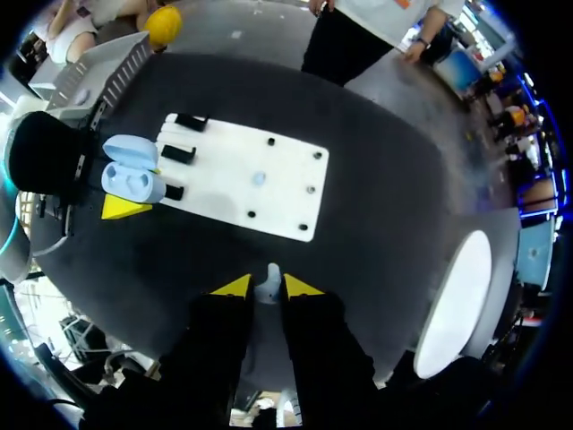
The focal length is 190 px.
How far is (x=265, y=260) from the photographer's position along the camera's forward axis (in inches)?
11.03

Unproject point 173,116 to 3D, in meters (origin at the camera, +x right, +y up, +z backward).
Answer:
(-0.184, 0.167, -0.273)

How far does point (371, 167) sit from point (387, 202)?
73 mm

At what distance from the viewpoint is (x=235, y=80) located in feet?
0.986

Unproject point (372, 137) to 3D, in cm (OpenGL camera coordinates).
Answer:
(19.1, 14.3, -32.4)

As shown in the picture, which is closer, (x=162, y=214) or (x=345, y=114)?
(x=162, y=214)

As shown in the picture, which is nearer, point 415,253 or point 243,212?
point 243,212

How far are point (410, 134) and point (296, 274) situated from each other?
0.402 m

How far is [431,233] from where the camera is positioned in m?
0.322

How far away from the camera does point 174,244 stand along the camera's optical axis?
0.263 metres

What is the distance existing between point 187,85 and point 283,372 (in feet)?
1.937

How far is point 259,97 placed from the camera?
0.303 metres

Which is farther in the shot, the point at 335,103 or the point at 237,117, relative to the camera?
the point at 335,103

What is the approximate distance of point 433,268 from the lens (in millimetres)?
317

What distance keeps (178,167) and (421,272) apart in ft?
1.712

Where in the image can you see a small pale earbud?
(269, 279)

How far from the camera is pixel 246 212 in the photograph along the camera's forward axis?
0.916 ft

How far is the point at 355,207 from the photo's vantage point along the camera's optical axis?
306 millimetres
